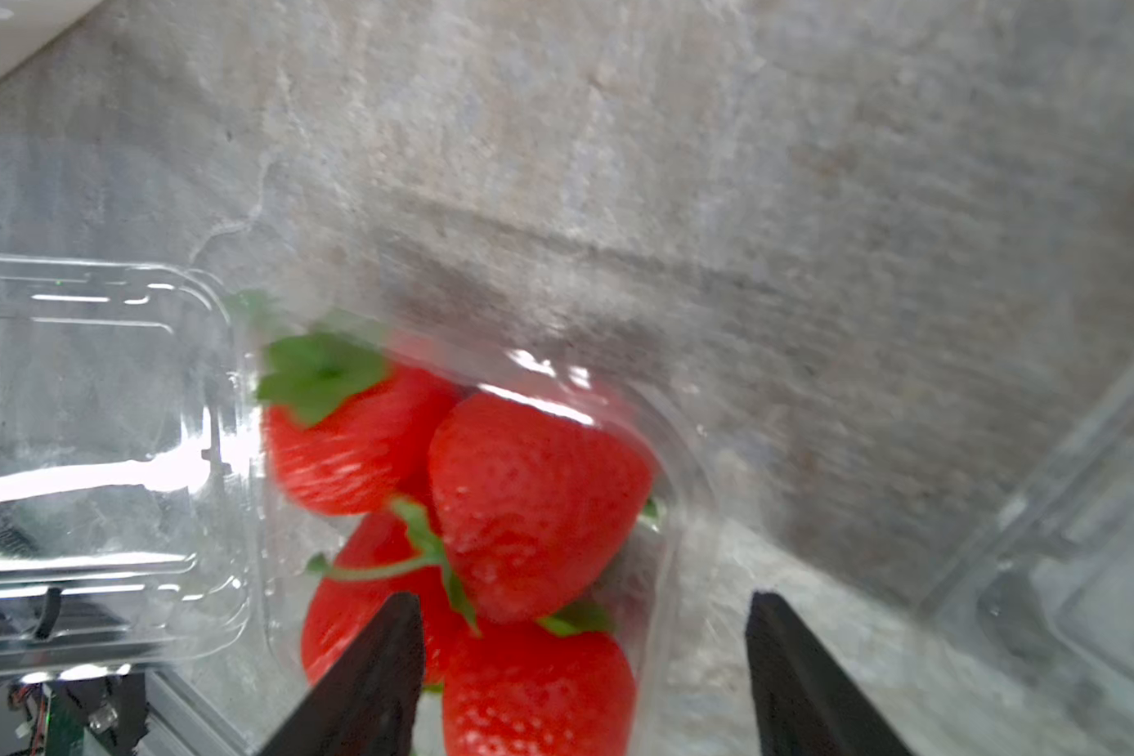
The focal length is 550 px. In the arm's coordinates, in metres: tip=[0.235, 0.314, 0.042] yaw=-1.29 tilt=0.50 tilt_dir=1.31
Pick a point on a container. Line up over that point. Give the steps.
Container: at (48, 446)
Where the gripper would land: (654, 527)
Offset right in the image ~ -0.284 m
Offset up in the image ~ -0.042 m, ignoring height (the point only appears above the landing spot because of the viewpoint)
Image right, in the arm's axes = (cos(yaw), sin(yaw)) = (cos(-1.29), sin(-1.29)) = (0.277, -0.961)
Image up, in the arm's axes = (-sin(yaw), cos(yaw)) = (0.961, 0.277)
Move = offset right * image right + offset up * image up = -0.284 * (0.277, -0.961) + (-0.042) * (0.961, 0.277) = (-0.119, 0.261) m
Target = tip + move = (0.235, 0.314) + (-0.119, 0.261) = (0.116, 0.575) m
Length of the move = sqrt((-0.119)**2 + 0.261**2) = 0.287 m
Already lined up (within 0.02 m)? 0.287 >= 0.02, so no
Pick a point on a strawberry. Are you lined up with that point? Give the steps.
Strawberry: at (539, 484)
Where the gripper would land: (654, 527)
Offset right in the image ~ -0.015 m
Offset up in the image ~ 0.018 m
Image right, in the arm's axes = (cos(yaw), sin(yaw)) = (cos(-1.29), sin(-1.29)) = (0.277, -0.961)
Image up, in the arm's axes = (-sin(yaw), cos(yaw)) = (0.961, 0.277)
Move = offset right * image right + offset up * image up = -0.015 * (0.277, -0.961) + 0.018 * (0.961, 0.277) = (0.013, 0.019) m
Target = tip + move = (0.235, 0.314) + (0.013, 0.019) = (0.248, 0.333) m
Length of the move = sqrt(0.013**2 + 0.019**2) = 0.023 m
Lined up (within 0.02 m)? 0.023 >= 0.02, so no
